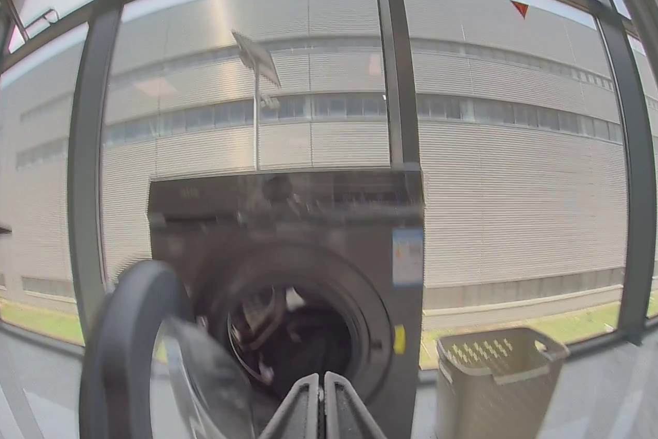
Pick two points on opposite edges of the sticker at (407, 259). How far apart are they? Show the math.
Real span: about 11.6 cm
Opposite edges: (407, 228), (407, 285)
Span in pixels = 285 - 228 = 57 px
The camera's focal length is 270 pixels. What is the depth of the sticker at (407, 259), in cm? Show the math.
Distance from the camera = focal length * real span / span in pixels = 270 * 11.6 / 57 = 54.9 cm
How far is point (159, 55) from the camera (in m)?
1.084
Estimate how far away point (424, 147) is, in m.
1.003
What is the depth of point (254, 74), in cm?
106.9
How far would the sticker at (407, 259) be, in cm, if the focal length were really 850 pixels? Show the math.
Distance from the camera = focal length * real span / span in pixels = 850 * 11.6 / 57 = 173.0 cm
